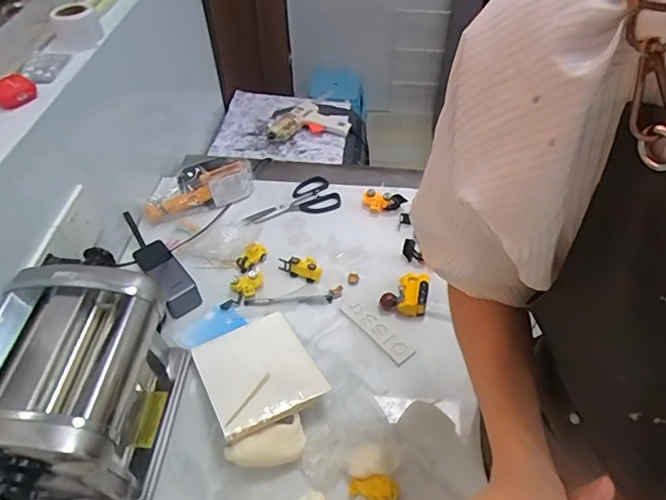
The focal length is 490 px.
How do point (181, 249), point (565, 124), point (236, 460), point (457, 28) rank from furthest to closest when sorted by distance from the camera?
point (457, 28) → point (181, 249) → point (236, 460) → point (565, 124)

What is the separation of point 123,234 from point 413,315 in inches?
21.27

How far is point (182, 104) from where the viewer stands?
121.4cm

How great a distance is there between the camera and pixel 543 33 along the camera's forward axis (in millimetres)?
237

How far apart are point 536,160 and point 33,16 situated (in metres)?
0.808

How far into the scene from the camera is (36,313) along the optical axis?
0.576 m

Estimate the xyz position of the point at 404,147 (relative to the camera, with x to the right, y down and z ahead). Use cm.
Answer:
(30.5, -43.7, 208.8)

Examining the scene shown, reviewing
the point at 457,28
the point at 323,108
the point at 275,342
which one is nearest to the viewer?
the point at 275,342

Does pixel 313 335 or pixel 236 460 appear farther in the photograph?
pixel 313 335

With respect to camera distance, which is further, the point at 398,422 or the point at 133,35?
the point at 133,35

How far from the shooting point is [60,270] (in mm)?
565

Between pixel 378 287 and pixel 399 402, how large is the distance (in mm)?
193

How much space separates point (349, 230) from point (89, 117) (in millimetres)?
497

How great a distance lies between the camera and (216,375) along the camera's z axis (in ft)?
2.223

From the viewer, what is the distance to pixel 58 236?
2.191 ft

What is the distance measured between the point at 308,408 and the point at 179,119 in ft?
2.863

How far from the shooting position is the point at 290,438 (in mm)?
612

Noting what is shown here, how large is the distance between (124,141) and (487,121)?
0.976 meters

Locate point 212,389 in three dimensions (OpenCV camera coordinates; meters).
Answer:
(-0.160, 0.186, 0.652)

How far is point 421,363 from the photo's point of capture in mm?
704

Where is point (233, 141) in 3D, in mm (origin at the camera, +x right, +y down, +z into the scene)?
(-248, -271, 1224)

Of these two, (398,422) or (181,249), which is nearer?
(398,422)

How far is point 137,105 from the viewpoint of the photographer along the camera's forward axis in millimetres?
1036
